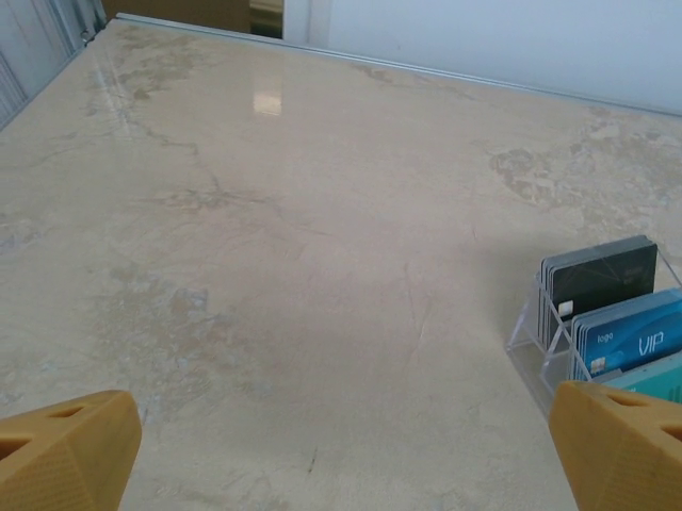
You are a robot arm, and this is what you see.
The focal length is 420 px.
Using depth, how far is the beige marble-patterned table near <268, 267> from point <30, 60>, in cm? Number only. 38.8
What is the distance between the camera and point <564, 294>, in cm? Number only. 25.1
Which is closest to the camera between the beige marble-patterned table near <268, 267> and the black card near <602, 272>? black card
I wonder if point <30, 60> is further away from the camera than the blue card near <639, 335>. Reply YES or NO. YES.
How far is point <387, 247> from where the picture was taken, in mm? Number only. 337
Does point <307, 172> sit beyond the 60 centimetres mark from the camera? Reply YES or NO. NO.
